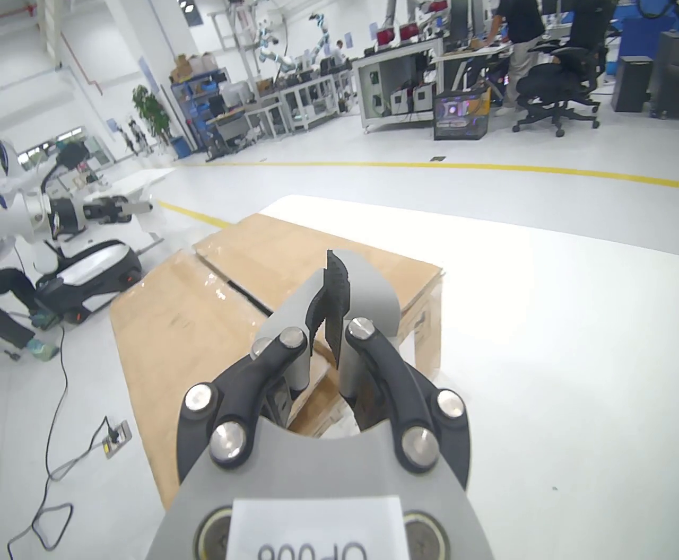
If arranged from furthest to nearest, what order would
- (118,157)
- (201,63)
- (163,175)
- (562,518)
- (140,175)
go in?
1. (118,157)
2. (201,63)
3. (140,175)
4. (163,175)
5. (562,518)

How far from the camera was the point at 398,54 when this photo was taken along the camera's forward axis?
9.098 ft

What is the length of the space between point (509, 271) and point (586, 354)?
0.152 metres

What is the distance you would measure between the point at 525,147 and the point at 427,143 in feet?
3.060

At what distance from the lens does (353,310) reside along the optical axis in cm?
10.0

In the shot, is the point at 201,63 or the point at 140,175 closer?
the point at 140,175

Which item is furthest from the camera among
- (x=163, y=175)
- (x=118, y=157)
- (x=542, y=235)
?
(x=118, y=157)

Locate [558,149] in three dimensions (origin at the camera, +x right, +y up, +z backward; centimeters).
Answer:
(180.5, 96.2, -186.0)

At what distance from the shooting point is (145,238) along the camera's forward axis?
239.7 cm

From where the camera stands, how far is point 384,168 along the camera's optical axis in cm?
243.5

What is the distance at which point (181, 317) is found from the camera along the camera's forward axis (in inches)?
9.27

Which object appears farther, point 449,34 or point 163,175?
point 449,34

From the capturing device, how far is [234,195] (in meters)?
3.001

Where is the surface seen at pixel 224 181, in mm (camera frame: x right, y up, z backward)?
(-1476, 1247, -3534)

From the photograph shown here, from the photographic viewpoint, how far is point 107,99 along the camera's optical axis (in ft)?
16.107

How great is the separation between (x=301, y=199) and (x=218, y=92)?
5160 millimetres

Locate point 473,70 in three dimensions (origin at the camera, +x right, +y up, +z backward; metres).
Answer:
(1.444, 2.012, -2.396)

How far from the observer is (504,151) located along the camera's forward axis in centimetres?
205.3

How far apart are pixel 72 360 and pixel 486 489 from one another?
211.1 cm

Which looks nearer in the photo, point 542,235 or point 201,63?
point 542,235

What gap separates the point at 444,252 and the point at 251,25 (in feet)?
22.135

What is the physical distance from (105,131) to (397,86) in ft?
19.523

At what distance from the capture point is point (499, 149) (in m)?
2.087
